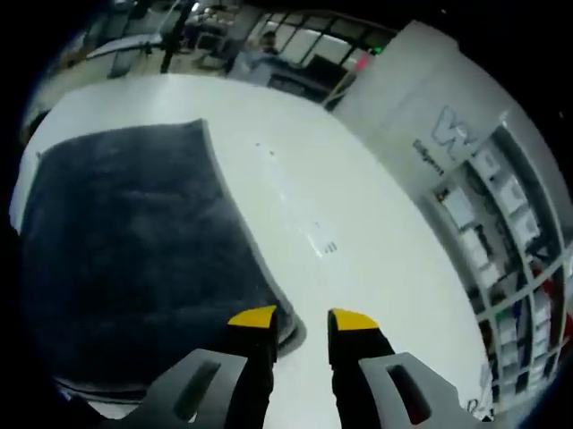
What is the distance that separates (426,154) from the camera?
183.0 centimetres

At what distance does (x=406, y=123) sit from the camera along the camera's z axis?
186.3cm

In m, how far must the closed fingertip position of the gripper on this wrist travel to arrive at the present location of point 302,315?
0.074

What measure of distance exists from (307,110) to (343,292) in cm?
71.2

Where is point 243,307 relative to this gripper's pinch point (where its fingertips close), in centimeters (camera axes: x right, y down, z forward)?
(-5.9, 1.7, 1.9)

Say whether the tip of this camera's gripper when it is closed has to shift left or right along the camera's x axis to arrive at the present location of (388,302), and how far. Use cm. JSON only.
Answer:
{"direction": "right", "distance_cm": 13.4}

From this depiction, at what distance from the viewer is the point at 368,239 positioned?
33.4cm

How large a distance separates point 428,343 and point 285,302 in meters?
0.330

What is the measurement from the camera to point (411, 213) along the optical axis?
581 mm

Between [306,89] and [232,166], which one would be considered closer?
[232,166]

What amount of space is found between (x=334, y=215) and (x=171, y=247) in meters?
0.252

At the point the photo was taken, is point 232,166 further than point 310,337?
Yes

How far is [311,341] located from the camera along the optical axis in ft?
0.566

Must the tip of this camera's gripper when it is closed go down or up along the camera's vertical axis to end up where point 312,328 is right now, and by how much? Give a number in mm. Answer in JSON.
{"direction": "down", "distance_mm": 58}

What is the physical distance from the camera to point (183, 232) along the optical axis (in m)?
0.160

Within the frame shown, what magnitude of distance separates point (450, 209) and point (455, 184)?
0.277 metres

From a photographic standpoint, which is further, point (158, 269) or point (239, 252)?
point (239, 252)

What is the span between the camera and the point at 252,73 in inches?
67.36

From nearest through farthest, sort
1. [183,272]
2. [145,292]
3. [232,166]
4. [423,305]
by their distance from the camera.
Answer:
[145,292]
[183,272]
[232,166]
[423,305]

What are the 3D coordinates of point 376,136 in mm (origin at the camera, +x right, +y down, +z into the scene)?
(1024, -1148, 2166)

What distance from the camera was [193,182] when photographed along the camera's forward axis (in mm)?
196

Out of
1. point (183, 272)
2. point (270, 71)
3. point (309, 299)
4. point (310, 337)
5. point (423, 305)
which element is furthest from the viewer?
point (270, 71)

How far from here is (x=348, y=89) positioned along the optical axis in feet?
6.823

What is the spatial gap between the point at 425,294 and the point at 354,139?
664mm

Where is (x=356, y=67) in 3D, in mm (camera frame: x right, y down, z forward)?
(765, -2055, 1783)

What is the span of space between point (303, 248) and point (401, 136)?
7.979 ft

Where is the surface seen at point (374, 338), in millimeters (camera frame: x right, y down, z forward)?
(34, 51, 68)
